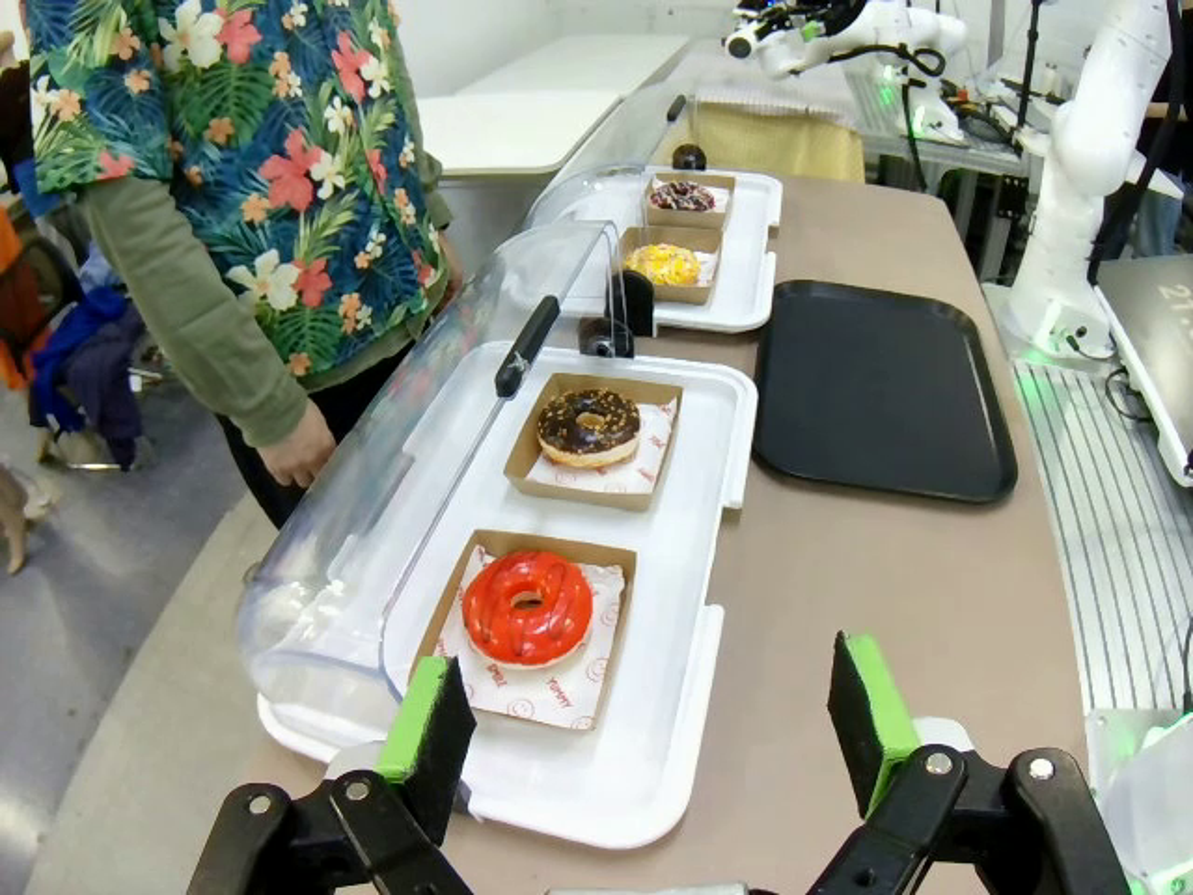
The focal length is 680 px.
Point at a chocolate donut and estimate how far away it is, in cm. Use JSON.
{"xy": [589, 427], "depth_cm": 59.8}
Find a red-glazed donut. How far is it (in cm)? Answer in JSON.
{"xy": [528, 606], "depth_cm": 47.0}
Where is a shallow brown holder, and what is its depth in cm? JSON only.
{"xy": [644, 392], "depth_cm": 64.3}
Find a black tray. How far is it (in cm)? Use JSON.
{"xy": [877, 390], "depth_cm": 65.7}
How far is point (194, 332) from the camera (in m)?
0.55
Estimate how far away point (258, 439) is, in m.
0.62
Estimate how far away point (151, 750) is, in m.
1.24
